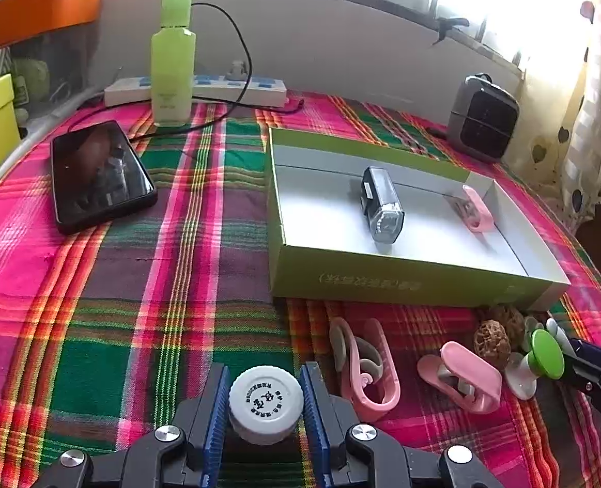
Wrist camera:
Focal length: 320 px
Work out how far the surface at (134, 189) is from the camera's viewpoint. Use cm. roughly 19.8 cm
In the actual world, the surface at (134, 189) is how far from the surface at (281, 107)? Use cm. roughly 27.7 cm
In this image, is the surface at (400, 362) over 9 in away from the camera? no
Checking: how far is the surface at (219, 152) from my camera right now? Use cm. roughly 27.2 cm
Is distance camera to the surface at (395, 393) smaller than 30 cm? yes
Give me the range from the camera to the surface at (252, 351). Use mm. roughly 137 mm
